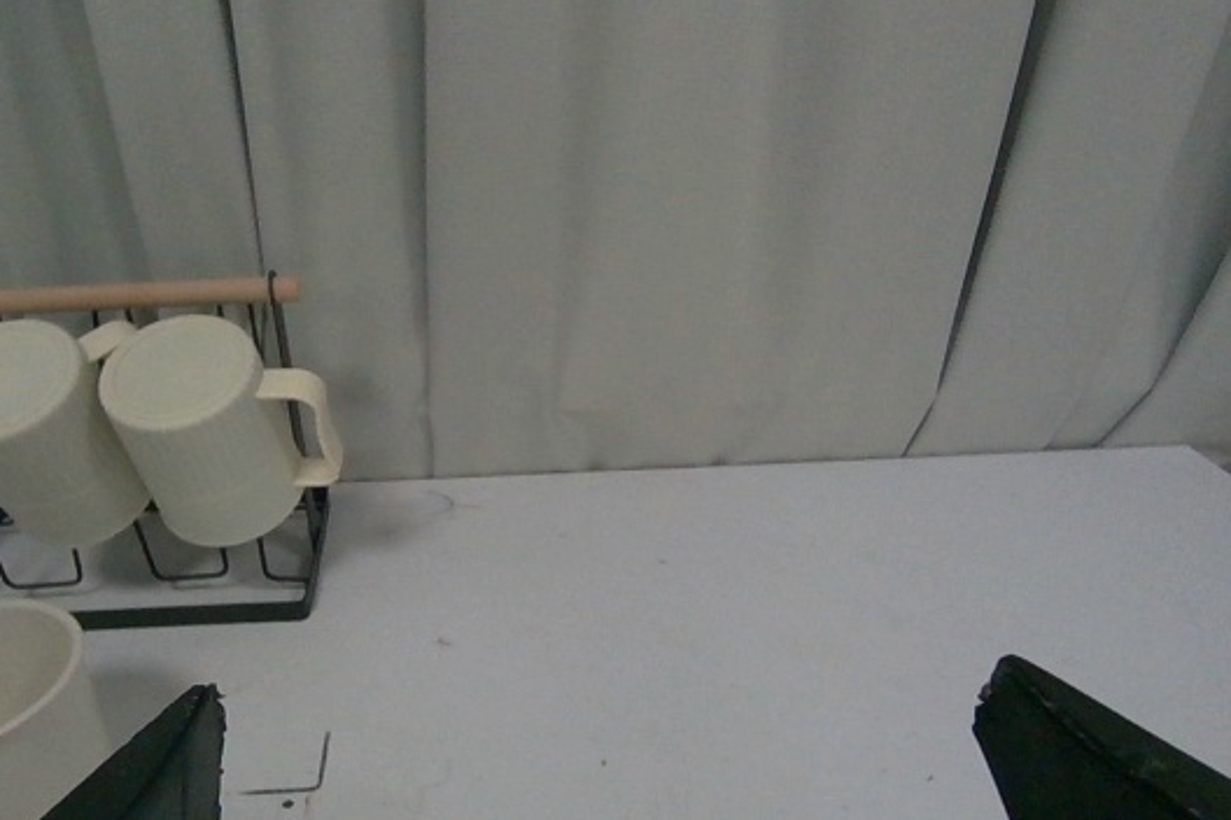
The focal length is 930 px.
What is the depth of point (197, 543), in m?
0.50
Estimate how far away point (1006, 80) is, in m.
0.50
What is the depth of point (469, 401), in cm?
61.2
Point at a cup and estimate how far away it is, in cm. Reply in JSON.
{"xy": [190, 394], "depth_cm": 42.7}
